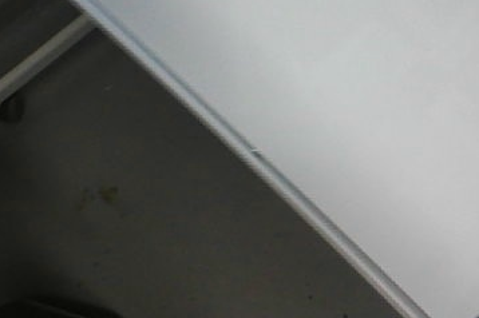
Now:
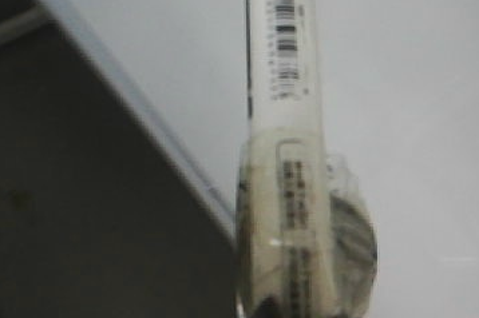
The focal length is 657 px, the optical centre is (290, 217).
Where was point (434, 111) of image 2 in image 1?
[440, 39]
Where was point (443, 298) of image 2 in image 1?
out of view
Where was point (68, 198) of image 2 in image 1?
[150, 186]
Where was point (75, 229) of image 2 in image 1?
[161, 213]
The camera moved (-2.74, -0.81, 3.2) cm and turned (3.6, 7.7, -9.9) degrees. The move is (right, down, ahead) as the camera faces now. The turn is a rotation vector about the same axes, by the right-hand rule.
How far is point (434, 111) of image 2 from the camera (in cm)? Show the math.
In image 1: (440, 39)
Lens distortion: small
Corrected for the turn = (440, 39) rotated by (-3.6, -7.7, 9.9) degrees = (372, 106)
Shift in x = 372 − 434 = -62 px
Pixels from centre = 372 − 290 = 82 px
Depth = (focal length × move right − pixels from centre × move ahead) ÷ shift = (657 × (-2.74) − 82 × 3.2) ÷ (-62) = (-1800.18 − 262.4) ÷ (-62) = -2062.58 ÷ (-62) = 33.3 cm
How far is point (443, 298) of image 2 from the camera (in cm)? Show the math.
In image 1: out of view, so can't triangulate
Depth ≈ 35.8 cm
